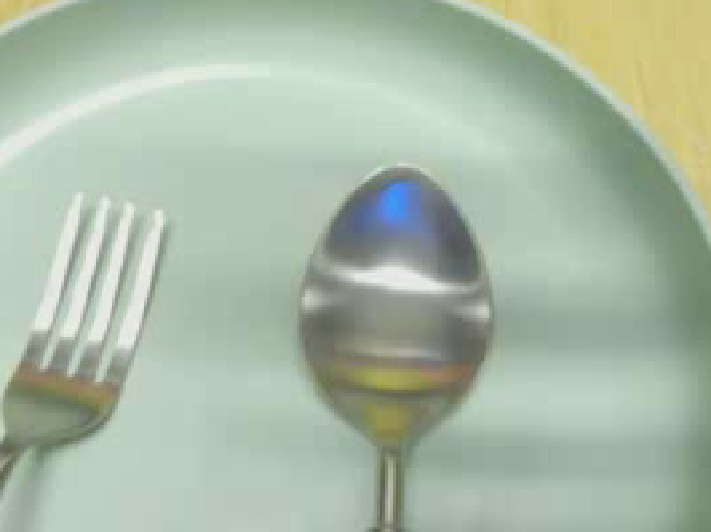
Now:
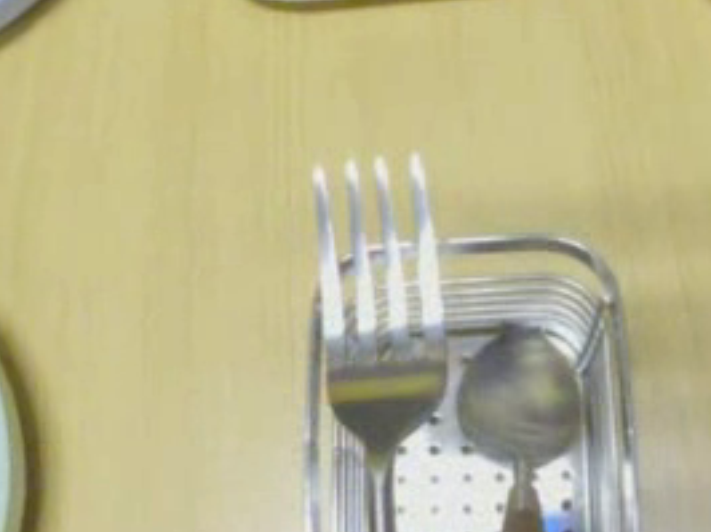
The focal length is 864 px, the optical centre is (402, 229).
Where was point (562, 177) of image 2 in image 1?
out of view
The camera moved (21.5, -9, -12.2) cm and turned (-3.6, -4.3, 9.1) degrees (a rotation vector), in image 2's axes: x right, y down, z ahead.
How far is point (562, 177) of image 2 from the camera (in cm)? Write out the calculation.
Match in image 1: out of view, so can't triangulate
Depth ≈ 32.3 cm
